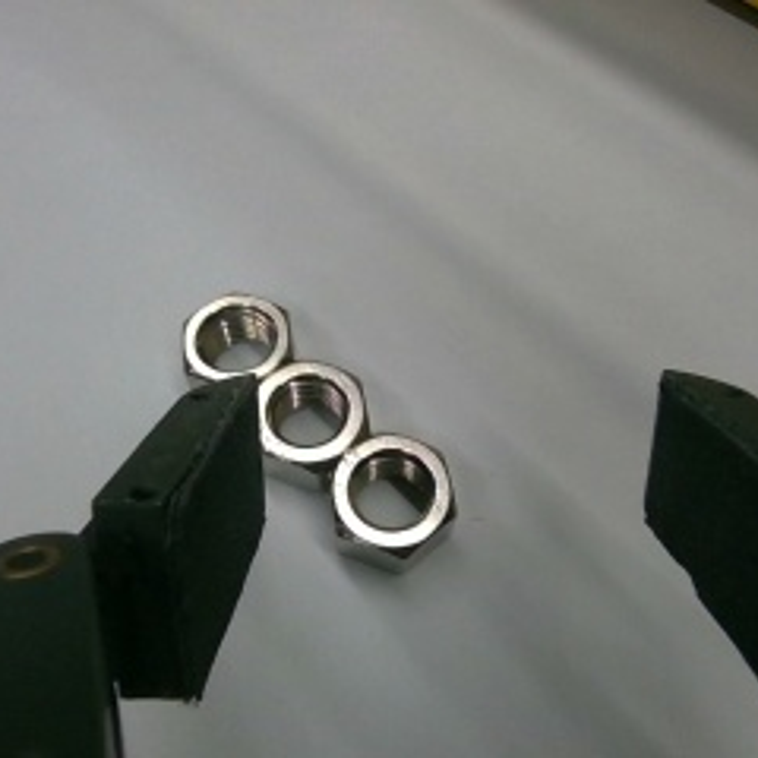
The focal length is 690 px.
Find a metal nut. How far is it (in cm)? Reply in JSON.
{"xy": [311, 386], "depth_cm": 13.2}
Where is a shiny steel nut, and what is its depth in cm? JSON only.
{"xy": [393, 459], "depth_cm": 12.5}
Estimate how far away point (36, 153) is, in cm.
16.6
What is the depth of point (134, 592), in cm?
6.5
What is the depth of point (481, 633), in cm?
11.5
